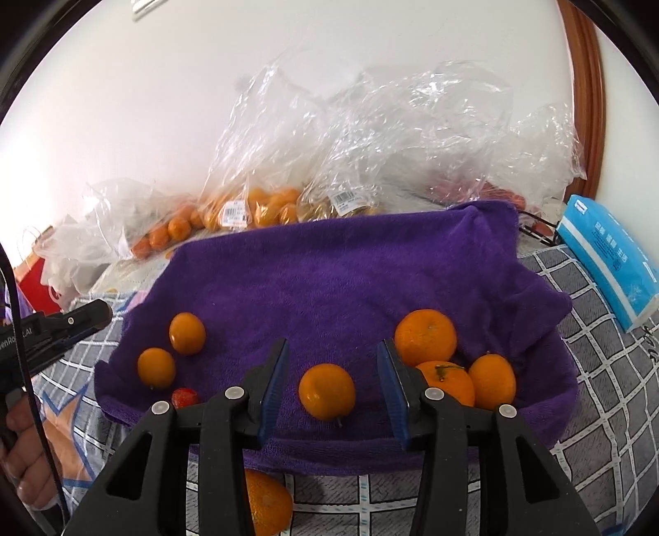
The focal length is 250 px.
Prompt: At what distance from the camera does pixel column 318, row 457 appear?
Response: 9.4cm

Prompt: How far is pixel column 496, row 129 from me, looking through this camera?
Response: 17.8cm

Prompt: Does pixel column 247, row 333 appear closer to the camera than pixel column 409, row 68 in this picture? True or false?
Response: true

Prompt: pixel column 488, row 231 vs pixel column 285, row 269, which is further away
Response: pixel column 285, row 269

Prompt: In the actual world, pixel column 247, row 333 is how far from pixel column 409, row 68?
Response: 40.3cm

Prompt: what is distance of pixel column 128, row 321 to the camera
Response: 17.0cm

